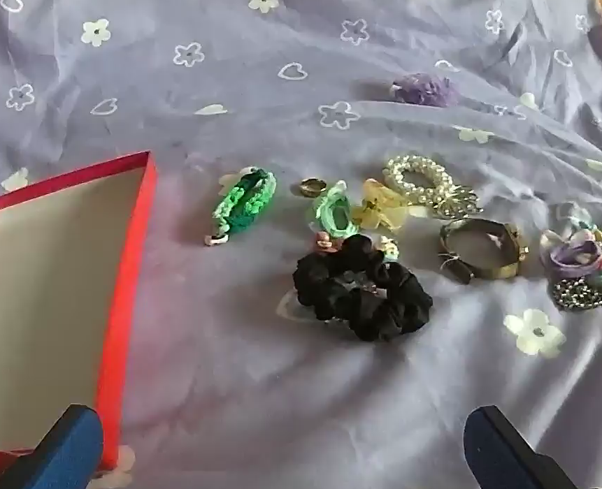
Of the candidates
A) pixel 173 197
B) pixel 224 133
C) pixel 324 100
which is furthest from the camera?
pixel 324 100

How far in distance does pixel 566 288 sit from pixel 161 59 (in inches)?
21.45

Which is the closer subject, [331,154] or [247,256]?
[247,256]

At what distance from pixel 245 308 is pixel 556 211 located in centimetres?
26.9

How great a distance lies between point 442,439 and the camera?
16.7cm

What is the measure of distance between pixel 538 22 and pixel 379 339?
2.319ft

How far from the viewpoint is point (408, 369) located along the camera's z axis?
0.199 meters

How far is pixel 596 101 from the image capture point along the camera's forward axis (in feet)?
1.990

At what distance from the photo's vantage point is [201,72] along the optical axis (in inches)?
21.02

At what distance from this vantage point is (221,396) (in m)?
0.200

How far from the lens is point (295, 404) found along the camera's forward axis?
191 millimetres

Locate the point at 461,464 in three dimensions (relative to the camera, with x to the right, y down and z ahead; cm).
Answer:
(6.9, 9.1, 15.6)

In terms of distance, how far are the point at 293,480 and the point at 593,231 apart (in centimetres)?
29.0

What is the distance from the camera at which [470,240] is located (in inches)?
11.63

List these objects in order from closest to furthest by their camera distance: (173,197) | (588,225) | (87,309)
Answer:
1. (87,309)
2. (588,225)
3. (173,197)

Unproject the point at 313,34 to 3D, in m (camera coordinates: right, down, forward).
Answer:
(0.021, -0.311, 0.584)

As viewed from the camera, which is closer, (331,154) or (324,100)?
(331,154)

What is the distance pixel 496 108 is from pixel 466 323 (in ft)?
1.288

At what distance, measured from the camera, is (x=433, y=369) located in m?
0.199

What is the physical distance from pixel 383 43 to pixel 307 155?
328mm

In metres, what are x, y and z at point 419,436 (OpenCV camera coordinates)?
(0.052, 0.082, 0.168)

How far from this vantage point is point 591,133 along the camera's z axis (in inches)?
22.01

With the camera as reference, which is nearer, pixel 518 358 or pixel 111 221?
pixel 518 358
